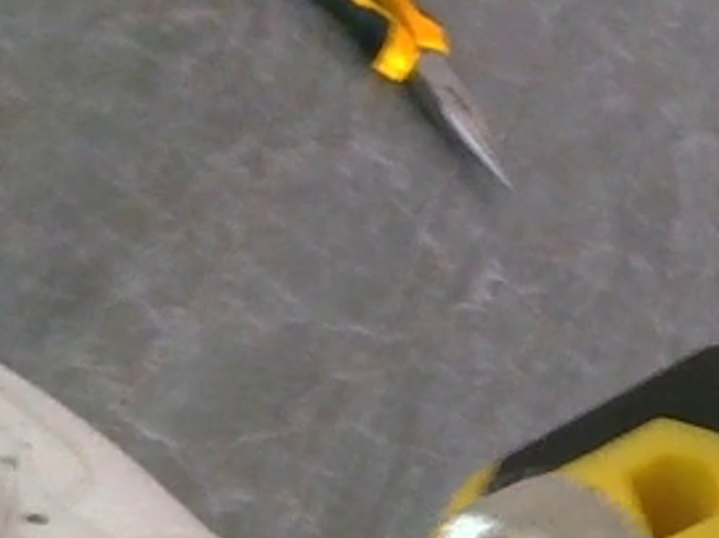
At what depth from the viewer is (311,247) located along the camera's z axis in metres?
0.382

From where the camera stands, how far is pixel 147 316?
1.118 feet

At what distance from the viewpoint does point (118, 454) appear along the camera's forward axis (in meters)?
0.280

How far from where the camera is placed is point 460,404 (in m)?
0.381

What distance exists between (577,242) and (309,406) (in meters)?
0.159

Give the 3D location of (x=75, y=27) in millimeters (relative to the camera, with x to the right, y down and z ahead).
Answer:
(-95, -83, 377)

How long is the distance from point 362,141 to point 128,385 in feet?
0.463

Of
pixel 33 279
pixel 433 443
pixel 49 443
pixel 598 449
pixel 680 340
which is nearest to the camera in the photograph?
pixel 598 449

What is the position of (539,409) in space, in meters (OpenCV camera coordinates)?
(0.070, 0.054, 0.398)

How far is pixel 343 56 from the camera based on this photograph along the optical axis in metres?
0.433

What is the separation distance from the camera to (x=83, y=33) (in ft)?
1.242

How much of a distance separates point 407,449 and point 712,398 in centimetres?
24.3

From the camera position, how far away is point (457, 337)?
39.4cm

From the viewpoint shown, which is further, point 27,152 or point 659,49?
point 659,49

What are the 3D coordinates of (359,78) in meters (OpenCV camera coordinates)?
(0.001, -0.078, 0.432)

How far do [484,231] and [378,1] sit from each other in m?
0.112

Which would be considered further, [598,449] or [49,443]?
[49,443]

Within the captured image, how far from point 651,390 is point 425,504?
23.5 centimetres

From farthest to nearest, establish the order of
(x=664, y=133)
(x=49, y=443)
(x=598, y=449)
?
1. (x=664, y=133)
2. (x=49, y=443)
3. (x=598, y=449)

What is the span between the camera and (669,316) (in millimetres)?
457

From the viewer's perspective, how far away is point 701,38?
581 mm

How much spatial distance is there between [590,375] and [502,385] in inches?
1.81

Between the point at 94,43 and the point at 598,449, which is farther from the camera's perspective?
the point at 94,43
